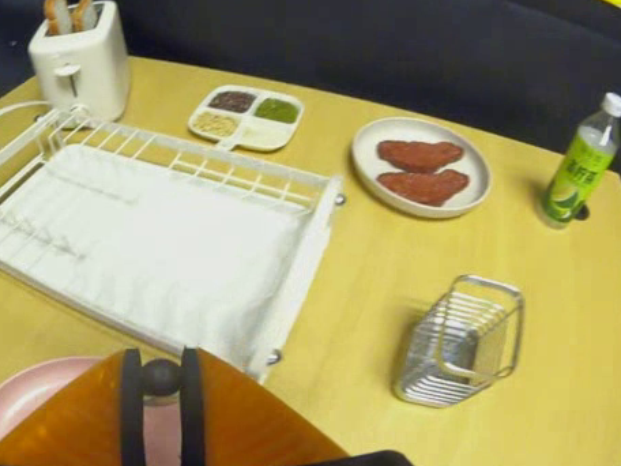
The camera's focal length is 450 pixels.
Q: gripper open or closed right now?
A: It looks closed or nearly so, with the two orange fingers close together.
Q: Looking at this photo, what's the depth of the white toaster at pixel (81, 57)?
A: About 47.6 cm.
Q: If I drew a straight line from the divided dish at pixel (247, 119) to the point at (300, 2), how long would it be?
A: About 27.5 cm.
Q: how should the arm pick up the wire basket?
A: Grip it by the wire handle and lift slowly so it stays level.
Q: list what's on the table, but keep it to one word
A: Kitchenware
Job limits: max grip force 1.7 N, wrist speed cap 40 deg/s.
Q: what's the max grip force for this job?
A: 1.7 N
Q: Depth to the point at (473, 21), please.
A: About 65.2 cm.
